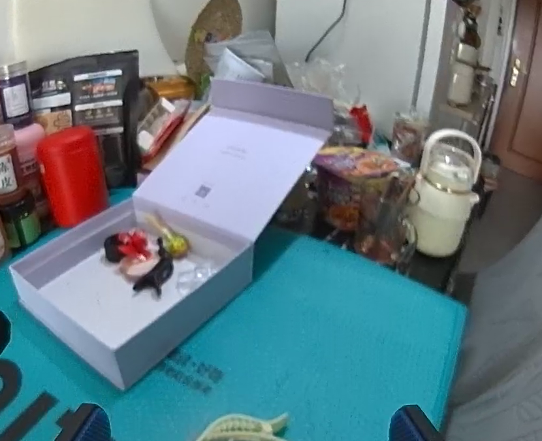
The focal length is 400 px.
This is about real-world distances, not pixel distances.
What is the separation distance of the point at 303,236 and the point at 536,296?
0.446 meters

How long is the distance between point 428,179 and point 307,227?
211mm

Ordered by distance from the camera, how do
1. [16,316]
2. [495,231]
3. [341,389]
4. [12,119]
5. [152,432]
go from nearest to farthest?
[152,432], [341,389], [16,316], [12,119], [495,231]

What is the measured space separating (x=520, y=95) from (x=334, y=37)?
9.944 ft

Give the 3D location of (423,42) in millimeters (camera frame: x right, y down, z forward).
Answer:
(410, -497, 967)

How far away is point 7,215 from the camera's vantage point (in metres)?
0.529

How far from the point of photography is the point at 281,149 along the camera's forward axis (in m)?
0.576

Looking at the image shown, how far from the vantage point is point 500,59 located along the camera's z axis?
303.1 cm

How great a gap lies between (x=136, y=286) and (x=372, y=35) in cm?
93.8

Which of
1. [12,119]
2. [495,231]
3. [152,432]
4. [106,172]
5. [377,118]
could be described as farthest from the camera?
[495,231]

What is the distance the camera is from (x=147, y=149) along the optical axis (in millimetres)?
682

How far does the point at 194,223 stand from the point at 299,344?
8.53 inches

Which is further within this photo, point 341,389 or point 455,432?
point 455,432

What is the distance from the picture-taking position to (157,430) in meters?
0.317

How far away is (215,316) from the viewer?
17.87 inches

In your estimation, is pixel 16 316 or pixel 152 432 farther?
pixel 16 316

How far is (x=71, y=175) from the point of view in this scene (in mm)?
573

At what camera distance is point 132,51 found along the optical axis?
61.8 cm

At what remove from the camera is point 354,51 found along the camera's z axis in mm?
1074

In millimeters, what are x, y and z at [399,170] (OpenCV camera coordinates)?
(204, -84, 618)

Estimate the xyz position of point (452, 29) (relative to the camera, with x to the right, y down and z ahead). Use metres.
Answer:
(0.519, -0.574, 0.993)

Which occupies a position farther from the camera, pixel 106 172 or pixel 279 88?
pixel 106 172

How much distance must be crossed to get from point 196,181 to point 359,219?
0.238 metres
